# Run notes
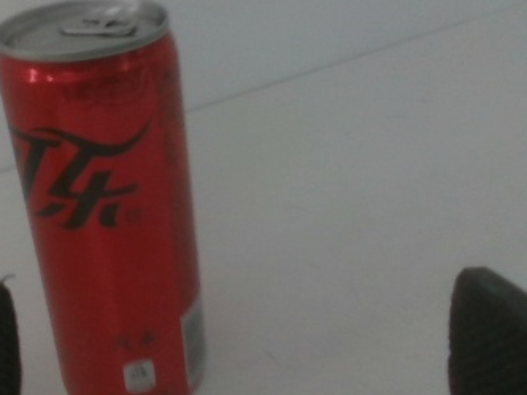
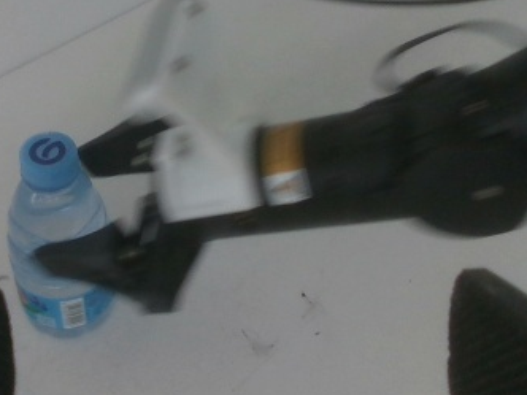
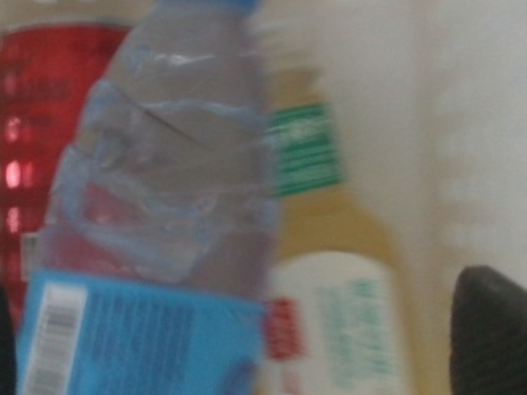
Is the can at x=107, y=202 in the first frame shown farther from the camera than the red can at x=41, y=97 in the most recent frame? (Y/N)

N

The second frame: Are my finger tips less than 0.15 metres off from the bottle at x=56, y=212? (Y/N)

N

